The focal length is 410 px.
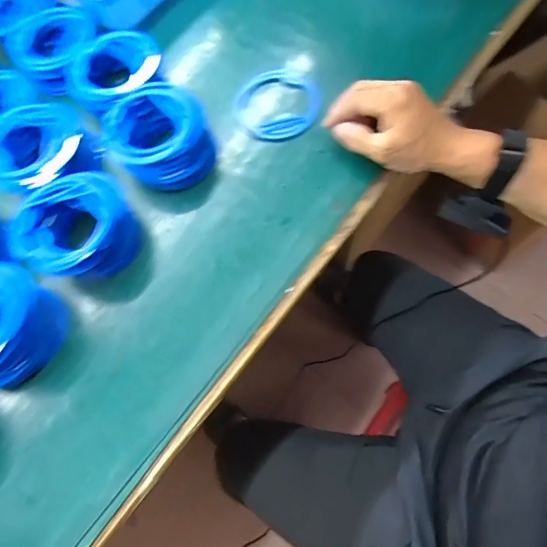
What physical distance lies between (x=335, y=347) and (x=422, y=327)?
0.531 m

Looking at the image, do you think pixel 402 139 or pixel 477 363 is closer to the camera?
pixel 402 139

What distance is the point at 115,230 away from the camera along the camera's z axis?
401 millimetres

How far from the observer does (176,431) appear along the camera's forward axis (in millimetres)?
364

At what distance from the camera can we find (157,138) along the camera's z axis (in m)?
0.483

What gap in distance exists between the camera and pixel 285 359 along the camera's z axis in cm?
111.1

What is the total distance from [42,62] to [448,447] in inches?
25.60

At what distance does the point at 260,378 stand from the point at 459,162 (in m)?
0.829

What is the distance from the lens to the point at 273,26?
0.531 m

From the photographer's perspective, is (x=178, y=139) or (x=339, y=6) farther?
(x=339, y=6)

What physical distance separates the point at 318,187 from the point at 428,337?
0.306 metres

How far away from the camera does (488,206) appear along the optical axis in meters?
0.419

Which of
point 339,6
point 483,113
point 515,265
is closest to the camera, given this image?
point 339,6

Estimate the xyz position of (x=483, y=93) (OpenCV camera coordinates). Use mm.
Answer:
(436, -374, 850)

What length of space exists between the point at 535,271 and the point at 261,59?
1002 millimetres

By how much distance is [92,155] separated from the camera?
1.477 feet

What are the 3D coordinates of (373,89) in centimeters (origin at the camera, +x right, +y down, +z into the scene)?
(9.7, -17.9, 39.8)

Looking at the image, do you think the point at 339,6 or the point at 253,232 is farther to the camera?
the point at 339,6

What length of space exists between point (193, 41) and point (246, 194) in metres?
0.244

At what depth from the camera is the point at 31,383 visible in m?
0.404

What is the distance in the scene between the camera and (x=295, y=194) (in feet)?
1.439

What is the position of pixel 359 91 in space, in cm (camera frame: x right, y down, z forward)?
(8.4, -17.8, 39.9)

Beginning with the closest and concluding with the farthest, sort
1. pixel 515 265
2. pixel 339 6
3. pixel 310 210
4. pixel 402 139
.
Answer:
pixel 402 139 → pixel 310 210 → pixel 339 6 → pixel 515 265
